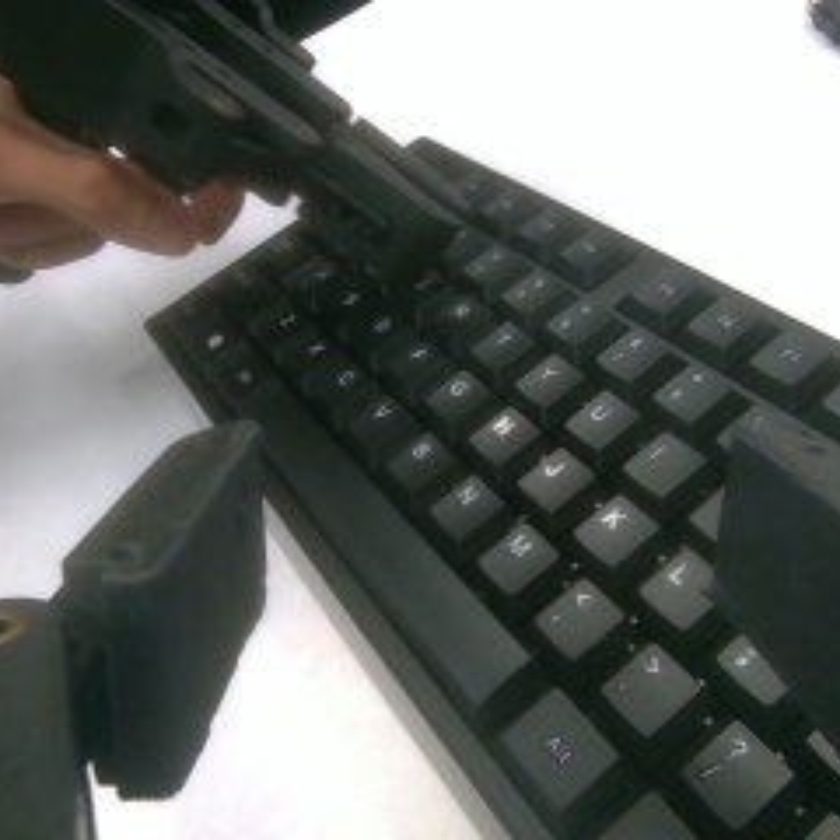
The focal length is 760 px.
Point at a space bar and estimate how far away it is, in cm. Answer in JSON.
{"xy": [453, 631], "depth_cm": 15.9}
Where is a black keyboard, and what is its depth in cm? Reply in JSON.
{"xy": [498, 404], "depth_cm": 19.5}
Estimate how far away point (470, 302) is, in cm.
21.9
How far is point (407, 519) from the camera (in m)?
0.187
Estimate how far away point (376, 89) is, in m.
0.375
